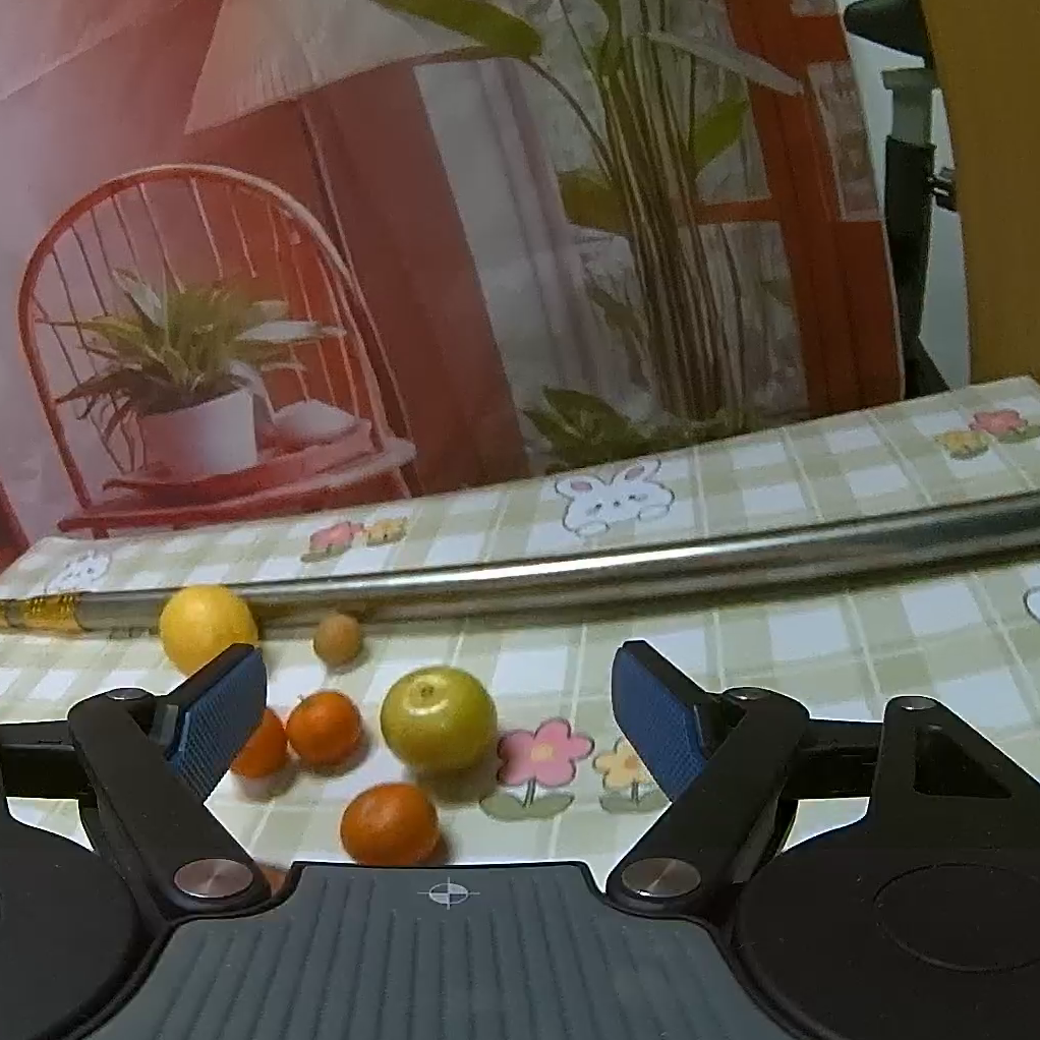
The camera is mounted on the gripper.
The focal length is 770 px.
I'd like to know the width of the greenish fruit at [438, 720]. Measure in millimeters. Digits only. 46
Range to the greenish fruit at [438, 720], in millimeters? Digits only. 285
